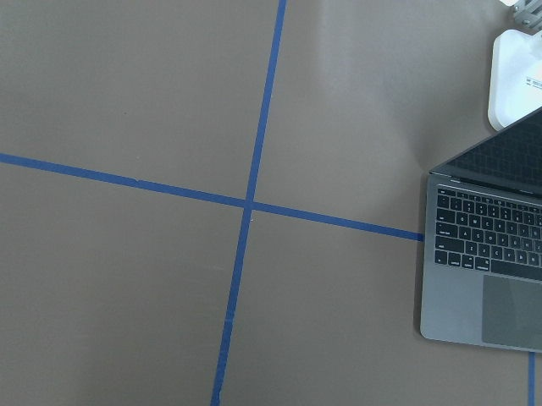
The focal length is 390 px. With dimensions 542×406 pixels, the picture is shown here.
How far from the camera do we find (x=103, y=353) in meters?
0.419

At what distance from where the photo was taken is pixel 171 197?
0.466 meters

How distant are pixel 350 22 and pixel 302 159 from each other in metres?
0.222

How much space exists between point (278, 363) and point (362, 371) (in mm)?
104

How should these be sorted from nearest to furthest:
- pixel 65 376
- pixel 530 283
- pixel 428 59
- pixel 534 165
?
pixel 65 376
pixel 534 165
pixel 530 283
pixel 428 59

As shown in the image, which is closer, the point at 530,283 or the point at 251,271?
the point at 251,271

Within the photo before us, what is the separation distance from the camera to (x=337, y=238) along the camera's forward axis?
49.4cm

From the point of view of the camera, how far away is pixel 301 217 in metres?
0.491

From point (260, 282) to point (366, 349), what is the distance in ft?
0.498

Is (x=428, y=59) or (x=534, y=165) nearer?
(x=534, y=165)

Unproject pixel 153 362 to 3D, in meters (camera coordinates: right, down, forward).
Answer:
(-0.127, 0.172, 0.427)

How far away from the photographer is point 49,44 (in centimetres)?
47.4

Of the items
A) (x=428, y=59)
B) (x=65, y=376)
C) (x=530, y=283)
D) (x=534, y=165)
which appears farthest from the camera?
(x=428, y=59)

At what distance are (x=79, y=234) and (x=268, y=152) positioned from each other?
241 millimetres

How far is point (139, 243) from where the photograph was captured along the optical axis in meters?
0.449

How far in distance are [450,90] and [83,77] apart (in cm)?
49.6

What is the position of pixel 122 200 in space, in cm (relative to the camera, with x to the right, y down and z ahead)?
(-17.2, -0.5, 45.5)

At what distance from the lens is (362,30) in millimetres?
563

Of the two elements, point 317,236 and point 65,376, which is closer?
point 65,376

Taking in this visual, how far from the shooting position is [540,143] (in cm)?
41.5

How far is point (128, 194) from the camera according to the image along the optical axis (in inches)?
17.99

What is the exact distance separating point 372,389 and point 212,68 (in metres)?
0.443

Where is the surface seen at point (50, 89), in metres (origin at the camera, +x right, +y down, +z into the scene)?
(-0.261, -0.137, 0.464)
